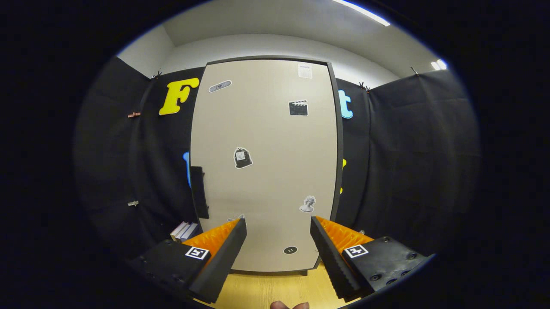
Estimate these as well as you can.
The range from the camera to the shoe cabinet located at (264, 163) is 11.4 inches.
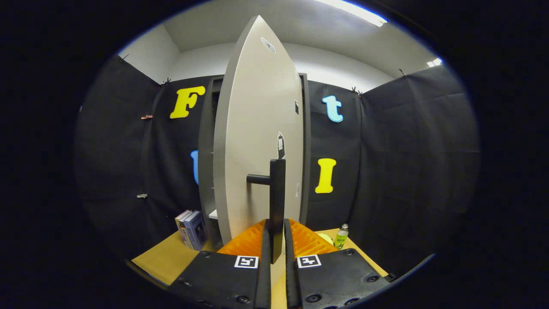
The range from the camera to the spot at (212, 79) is 16.4 inches.
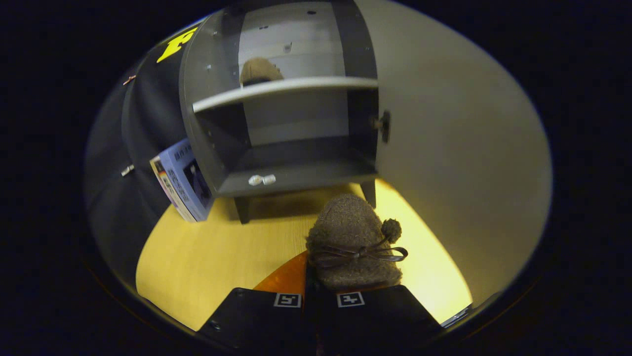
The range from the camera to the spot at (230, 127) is 13.5 inches.
